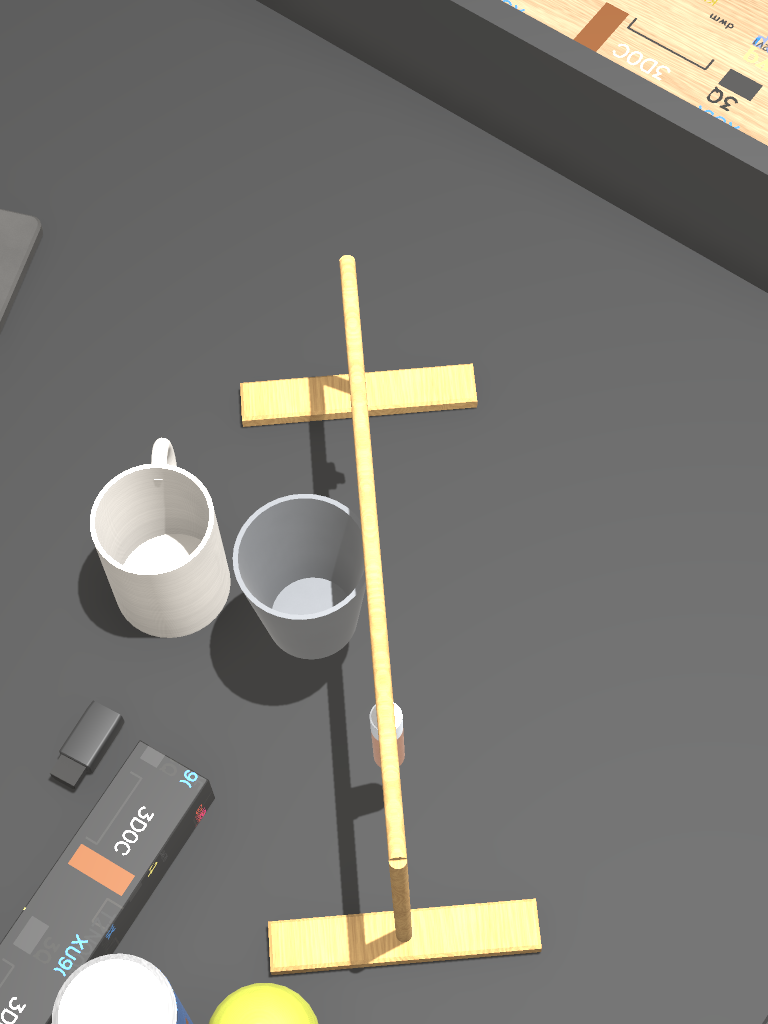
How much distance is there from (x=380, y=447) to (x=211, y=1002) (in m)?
0.38

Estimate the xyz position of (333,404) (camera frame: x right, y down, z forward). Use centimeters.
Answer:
(-3.4, -7.3, 127.0)

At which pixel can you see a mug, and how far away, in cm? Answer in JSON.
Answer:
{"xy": [157, 537], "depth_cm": 123.8}

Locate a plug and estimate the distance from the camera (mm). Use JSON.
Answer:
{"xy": [87, 744], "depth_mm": 1163}

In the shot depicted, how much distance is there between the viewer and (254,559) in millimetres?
1121

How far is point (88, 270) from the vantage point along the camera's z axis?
52.75 inches

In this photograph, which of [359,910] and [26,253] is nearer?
[359,910]

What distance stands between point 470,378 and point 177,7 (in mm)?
408

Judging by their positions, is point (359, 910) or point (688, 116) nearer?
point (359, 910)

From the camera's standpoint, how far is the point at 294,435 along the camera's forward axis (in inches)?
50.15

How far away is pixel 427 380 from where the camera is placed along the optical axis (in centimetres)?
127.6

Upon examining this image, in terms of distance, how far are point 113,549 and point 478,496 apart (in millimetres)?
244

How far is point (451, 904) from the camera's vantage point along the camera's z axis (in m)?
1.12

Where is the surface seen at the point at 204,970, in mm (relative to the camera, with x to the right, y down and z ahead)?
(-107, 272, 1112)

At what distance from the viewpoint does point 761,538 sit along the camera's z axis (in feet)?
4.03

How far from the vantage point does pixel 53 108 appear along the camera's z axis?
4.616 feet

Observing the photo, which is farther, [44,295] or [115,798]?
[44,295]

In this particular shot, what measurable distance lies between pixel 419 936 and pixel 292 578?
0.23 metres

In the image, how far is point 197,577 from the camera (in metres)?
1.15
